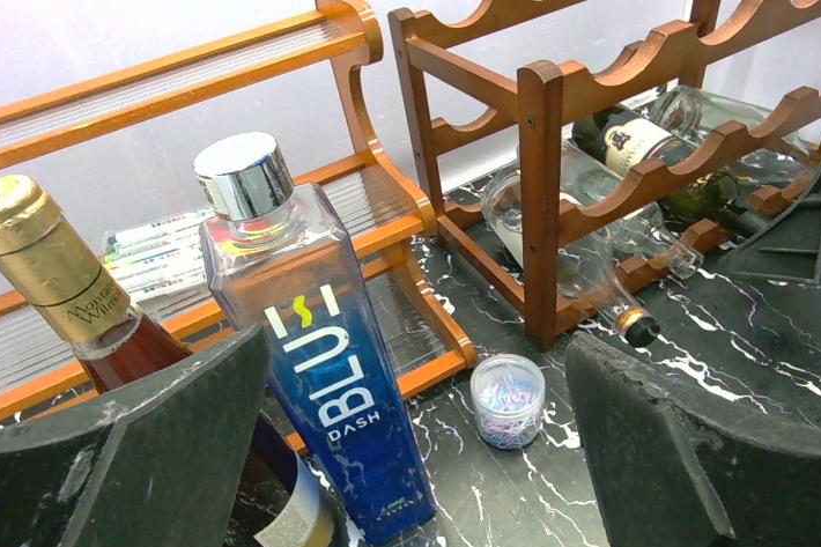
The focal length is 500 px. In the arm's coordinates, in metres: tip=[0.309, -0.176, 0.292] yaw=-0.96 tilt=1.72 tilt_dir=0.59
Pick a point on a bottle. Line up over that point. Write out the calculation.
Bottle: at (281, 265)
Spot straight below the gripper: below the picture
Error right in the picture ≈ -0.056 m
Error up in the picture ≈ 0.055 m
Picture right, in the arm's axes = (cos(yaw), sin(yaw)) = (cos(-0.96), sin(-0.96)) = (0.574, -0.819)
Picture up, in the arm's axes = (-sin(yaw), cos(yaw)) = (0.819, 0.574)
Move = error right × picture right + error up × picture up = -0.056 × (0.574, -0.819) + 0.055 × (0.819, 0.574) = (0.013, 0.077) m
Target = tip + move = (0.309, -0.176) + (0.013, 0.077) = (0.322, -0.099) m
Distance to move = √(0.013² + 0.077²) = 0.078 m
Lined up already (within 0.02 m)? 0.078 ≥ 0.02, so no
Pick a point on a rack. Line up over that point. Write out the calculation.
Rack: at (554, 93)
Spot straight below the gripper: below the picture
Error right in the picture ≈ 0.084 m
Error up in the picture ≈ 0.213 m
Picture right, in the arm's axes = (cos(yaw), sin(yaw)) = (cos(-0.96), sin(-0.96)) = (0.574, -0.819)
Picture up, in the arm's axes = (-sin(yaw), cos(yaw)) = (0.819, 0.574)
Move = error right × picture right + error up × picture up = 0.084 × (0.574, -0.819) + 0.213 × (0.819, 0.574) = (0.223, 0.053) m
Target = tip + move = (0.309, -0.176) + (0.223, 0.053) = (0.532, -0.123) m
Distance to move = √(0.223² + 0.053²) = 0.229 m
Lined up already (within 0.02 m)? 0.229 ≥ 0.02, so no
